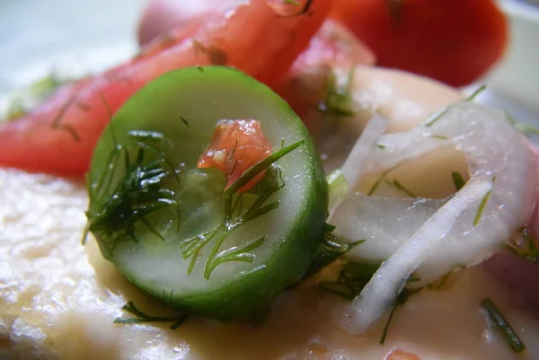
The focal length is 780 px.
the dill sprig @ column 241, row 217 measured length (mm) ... 23
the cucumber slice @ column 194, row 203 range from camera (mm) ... 109
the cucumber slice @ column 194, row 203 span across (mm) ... 35
